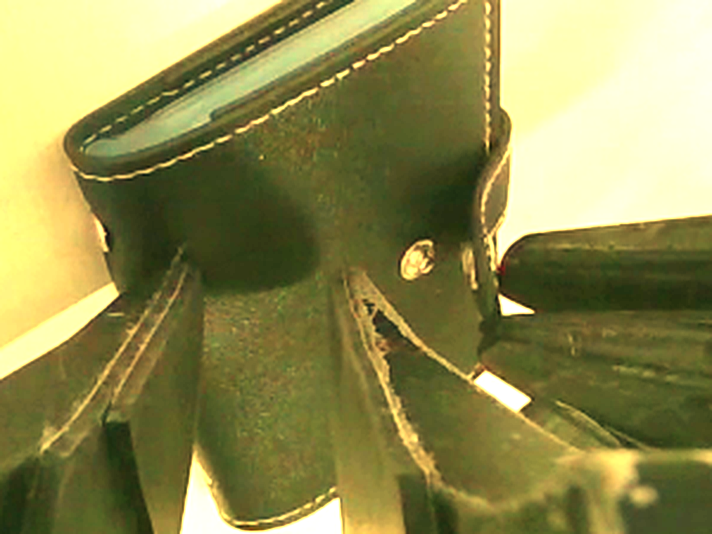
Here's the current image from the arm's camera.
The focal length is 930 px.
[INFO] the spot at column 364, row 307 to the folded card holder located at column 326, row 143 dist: 39 mm
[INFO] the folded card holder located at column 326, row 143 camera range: 147 mm
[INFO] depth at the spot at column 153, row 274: 131 mm
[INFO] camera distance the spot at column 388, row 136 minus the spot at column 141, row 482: 58 mm
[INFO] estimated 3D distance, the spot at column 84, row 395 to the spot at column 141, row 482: 15 mm
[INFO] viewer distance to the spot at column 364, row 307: 118 mm
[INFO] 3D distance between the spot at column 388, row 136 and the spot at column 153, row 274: 49 mm
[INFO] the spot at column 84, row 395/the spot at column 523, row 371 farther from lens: the spot at column 523, row 371
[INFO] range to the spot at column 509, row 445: 78 mm
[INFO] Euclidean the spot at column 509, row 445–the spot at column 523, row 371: 86 mm
